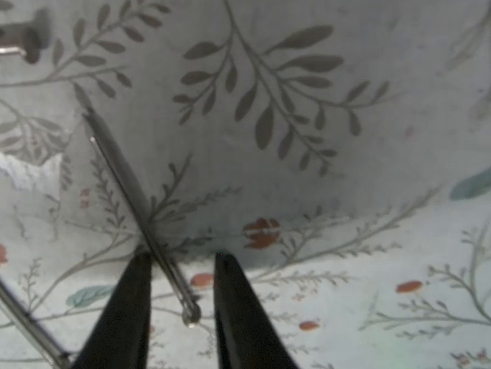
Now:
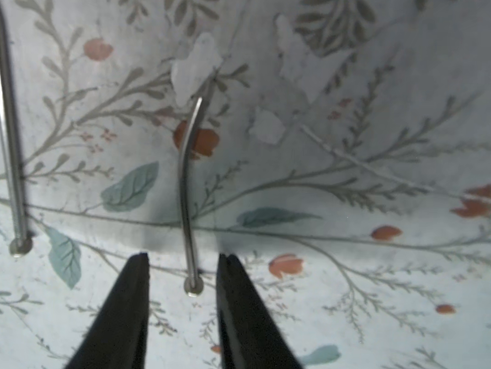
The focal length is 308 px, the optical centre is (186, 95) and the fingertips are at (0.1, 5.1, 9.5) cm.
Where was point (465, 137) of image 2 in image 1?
[207, 189]
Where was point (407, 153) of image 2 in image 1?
[169, 214]
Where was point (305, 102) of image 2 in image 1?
[53, 201]
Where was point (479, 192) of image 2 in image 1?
[256, 226]
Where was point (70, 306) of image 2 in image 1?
out of view
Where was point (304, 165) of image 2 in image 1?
[89, 247]
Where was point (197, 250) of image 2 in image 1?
[51, 337]
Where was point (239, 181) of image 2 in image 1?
[46, 273]
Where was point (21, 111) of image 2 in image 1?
out of view
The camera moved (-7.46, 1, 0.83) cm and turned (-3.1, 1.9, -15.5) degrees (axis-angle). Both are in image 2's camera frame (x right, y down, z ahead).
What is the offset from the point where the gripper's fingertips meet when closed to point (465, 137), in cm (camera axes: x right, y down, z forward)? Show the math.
Match in image 1: (207, 189)
Lens distortion: small
With the camera's turn undone = (207, 189) rotated by (3.1, -1.9, 15.5) degrees = (173, 172)
Shift in x = 173 - 465 = -292 px
Pixels from centre = 173 - 186 = -13 px
Depth = (focal length * move right - pixels from centre * move ahead) / shift = (308 * (-7.46) - (-13) * 0.83) / (-292) = (-2297.68 - (-10.79)) / (-292) = -2286.89 / (-292) = 7.8 cm
Right of the camera = (x - centre x) * depth / focal length = (465 - 186) * 7.8 / 308 = 7.1 cm
Down from the camera = (y - centre y) * depth / focal length = (137 - 95) * 7.8 / 308 = 1.1 cm
From the fingertips = (right, down, depth) - fingertips = (7.1, 1.1, 7.8) - (0.1, 5.1, 9.5) = (7.0, -4.0, -1.7) cm
Would the fingertips close on that exact spot? no
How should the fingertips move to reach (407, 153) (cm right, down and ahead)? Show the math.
Match in image 1: (169, 214)
Lens distortion: small
With the camera's turn undone = (169, 214) rotated by (3.1, -1.9, 15.5) degrees = (131, 186)
Shift in x = 131 - 407 = -276 px
Pixels from centre = 131 - 186 = -55 px
Depth = (focal length * move right - pixels from centre * move ahead) / shift = (308 * (-7.46) - (-55) * 0.83) / (-276) = (-2297.68 - (-45.65)) / (-276) = -2252.03 / (-276) = 8.2 cm
Right of the camera = (x - centre x) * depth / focal length = (407 - 186) * 8.2 / 308 = 5.9 cm
Down from the camera = (y - centre y) * depth / focal length = (153 - 95) * 8.2 / 308 = 1.5 cm
From the fingertips = (right, down, depth) - fingertips = (5.9, 1.5, 8.2) - (0.1, 5.1, 9.5) = (5.8, -3.6, -1.3) cm
Would the fingertips close on that exact spot? no
